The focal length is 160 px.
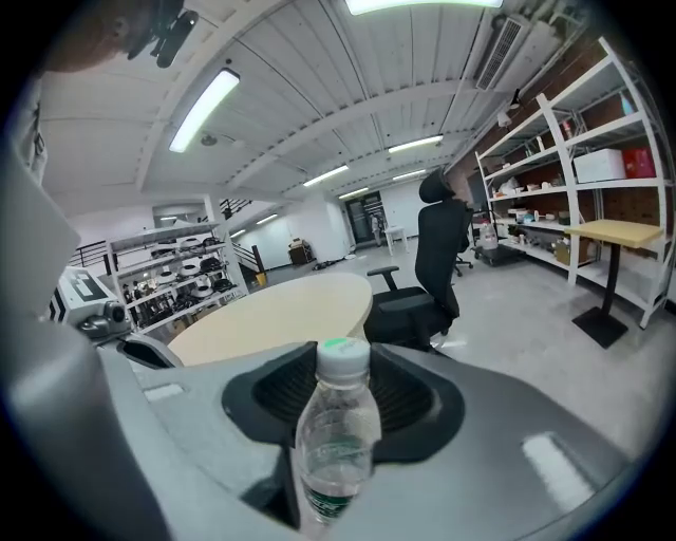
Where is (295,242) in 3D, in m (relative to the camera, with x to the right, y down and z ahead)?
(-1.607, -0.813, 5.074)

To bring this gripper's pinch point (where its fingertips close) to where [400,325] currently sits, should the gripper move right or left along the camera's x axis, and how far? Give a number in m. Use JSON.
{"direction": "right", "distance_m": 0.275}

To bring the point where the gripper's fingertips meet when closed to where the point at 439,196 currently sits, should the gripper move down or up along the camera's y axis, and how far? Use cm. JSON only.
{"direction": "up", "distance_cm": 41.0}

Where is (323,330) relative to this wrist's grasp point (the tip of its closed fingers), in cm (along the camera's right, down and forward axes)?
(-4.2, 9.8, 25.9)

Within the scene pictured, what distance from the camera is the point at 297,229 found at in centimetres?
502.3

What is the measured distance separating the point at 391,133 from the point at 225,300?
175.74 inches

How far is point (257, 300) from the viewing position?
81.4 centimetres

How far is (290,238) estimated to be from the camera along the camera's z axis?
5067 mm

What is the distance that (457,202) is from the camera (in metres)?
0.55

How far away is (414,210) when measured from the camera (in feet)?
15.60

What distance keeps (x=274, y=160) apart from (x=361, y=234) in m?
3.53

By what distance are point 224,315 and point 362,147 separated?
12.757 feet

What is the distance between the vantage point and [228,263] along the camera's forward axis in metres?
2.38

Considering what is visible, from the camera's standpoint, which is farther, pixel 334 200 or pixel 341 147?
pixel 334 200

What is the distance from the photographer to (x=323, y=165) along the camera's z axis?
3495mm

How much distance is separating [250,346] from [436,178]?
0.97 metres

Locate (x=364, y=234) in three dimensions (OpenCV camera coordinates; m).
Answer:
(0.699, -1.113, 5.252)

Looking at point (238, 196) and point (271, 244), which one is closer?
point (238, 196)

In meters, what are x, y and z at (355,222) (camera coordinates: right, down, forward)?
(0.379, -1.501, 5.214)

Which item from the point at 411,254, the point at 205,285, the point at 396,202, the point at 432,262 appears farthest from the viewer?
the point at 396,202

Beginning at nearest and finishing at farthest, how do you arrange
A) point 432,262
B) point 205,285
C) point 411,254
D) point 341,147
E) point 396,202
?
point 432,262
point 205,285
point 341,147
point 411,254
point 396,202

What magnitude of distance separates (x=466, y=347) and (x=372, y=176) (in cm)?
518.3

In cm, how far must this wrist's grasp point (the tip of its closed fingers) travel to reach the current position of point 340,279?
67.2

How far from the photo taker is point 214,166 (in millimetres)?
2015

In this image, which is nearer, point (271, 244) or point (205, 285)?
point (205, 285)

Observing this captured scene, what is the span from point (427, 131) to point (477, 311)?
3.72 metres

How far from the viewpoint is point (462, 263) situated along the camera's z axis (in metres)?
2.14
